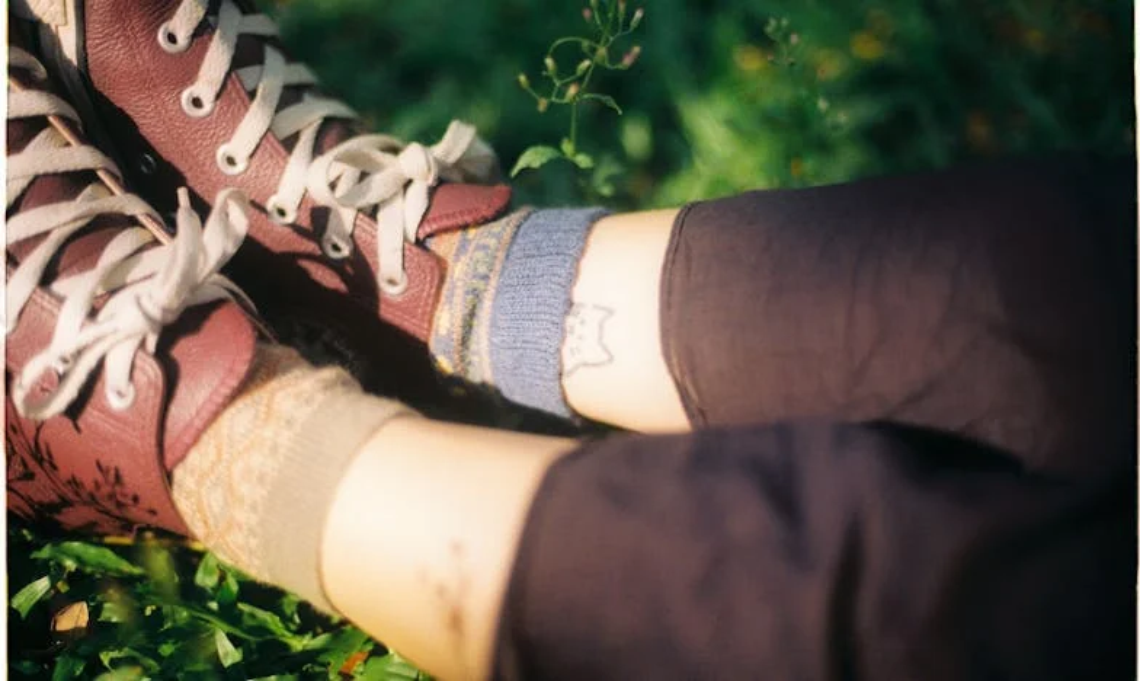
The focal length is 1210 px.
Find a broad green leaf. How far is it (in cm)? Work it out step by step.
Location: (87, 559)
Edges: (32, 553), (141, 569)
Size in pixels = √((141 − 32)² + (569 − 553)²) = 110 px
Actual size ≈ 5.1 cm
Distance from the camera = focal length × actual size / size in pixels = 1210 × 5.1 / 110 = 56.1 cm
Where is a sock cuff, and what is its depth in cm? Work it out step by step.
Location: (316, 485)
Edges: (278, 581), (354, 383)
Size in pixels = √((354 − 278)² + (581 − 383)²) = 212 px
Actual size ≈ 8.3 cm
Distance from the camera = focal length × actual size / size in pixels = 1210 × 8.3 / 212 = 47.4 cm
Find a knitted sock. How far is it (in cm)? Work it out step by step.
Location: (277, 467)
Edges: (236, 563), (320, 368)
Size in pixels = √((320 − 236)² + (563 − 368)²) = 212 px
Actual size ≈ 8.5 cm
Distance from the camera = focal length × actual size / size in pixels = 1210 × 8.5 / 212 = 48.5 cm
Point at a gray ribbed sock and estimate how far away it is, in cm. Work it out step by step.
Location: (511, 303)
Edges: (493, 386), (531, 211)
Size in pixels = √((531 − 493)² + (386 − 211)²) = 179 px
Actual size ≈ 8.4 cm
Distance from the camera = focal length × actual size / size in pixels = 1210 × 8.4 / 179 = 56.8 cm
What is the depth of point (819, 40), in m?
0.724
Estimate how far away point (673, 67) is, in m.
0.718
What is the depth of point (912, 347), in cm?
46.6
